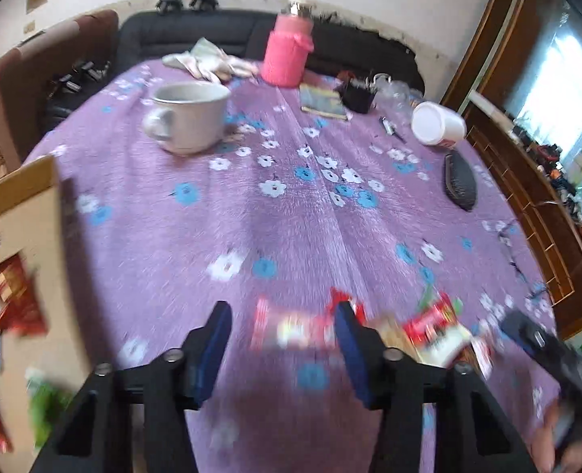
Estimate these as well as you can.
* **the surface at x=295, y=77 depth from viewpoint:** 40.1 centimetres
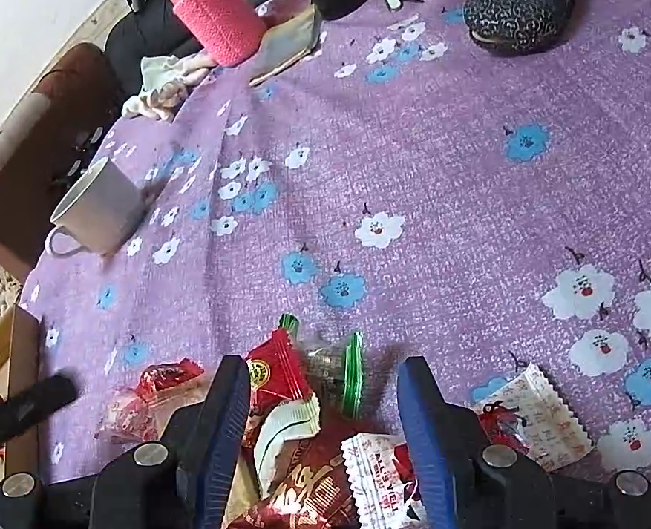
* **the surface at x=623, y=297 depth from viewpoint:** 14.0 centimetres
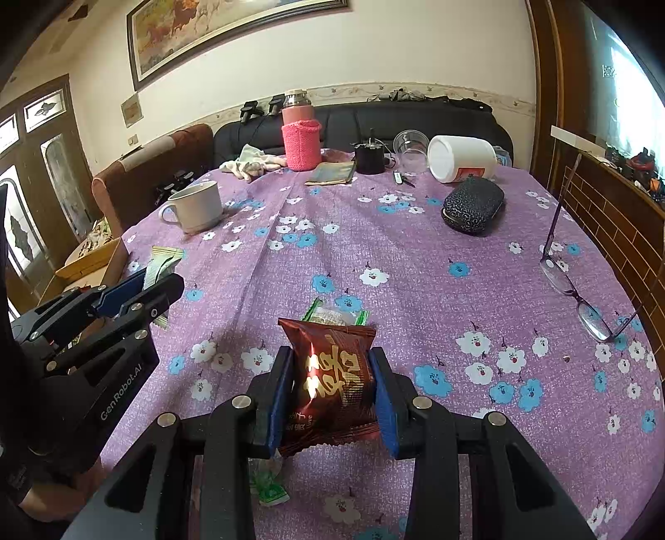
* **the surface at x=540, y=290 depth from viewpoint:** 19.3 centimetres
